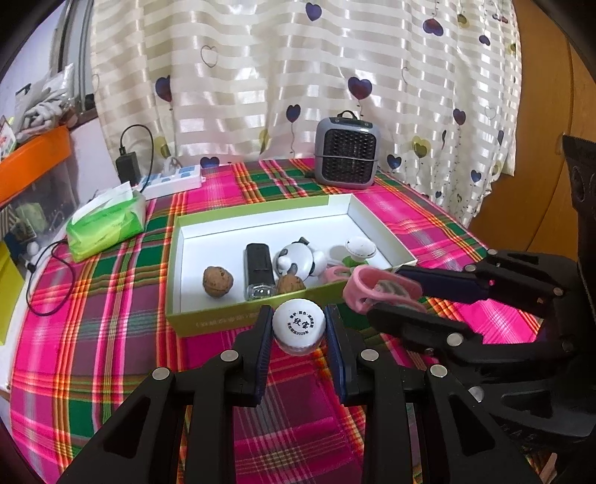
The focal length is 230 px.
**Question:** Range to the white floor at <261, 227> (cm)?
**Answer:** 29.8 centimetres.

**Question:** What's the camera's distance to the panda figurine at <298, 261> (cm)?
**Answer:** 21.9 centimetres.

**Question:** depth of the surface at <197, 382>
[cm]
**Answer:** 6.4 centimetres.

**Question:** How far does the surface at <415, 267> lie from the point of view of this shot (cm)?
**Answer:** 12.4 centimetres.

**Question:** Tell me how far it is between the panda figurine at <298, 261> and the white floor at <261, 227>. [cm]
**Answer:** 10.2 centimetres.

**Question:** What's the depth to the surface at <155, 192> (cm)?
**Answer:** 36.3 centimetres.

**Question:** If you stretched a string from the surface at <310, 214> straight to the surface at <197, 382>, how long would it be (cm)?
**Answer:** 27.4 centimetres.

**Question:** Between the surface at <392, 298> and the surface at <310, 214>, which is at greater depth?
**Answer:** The surface at <310, 214>.

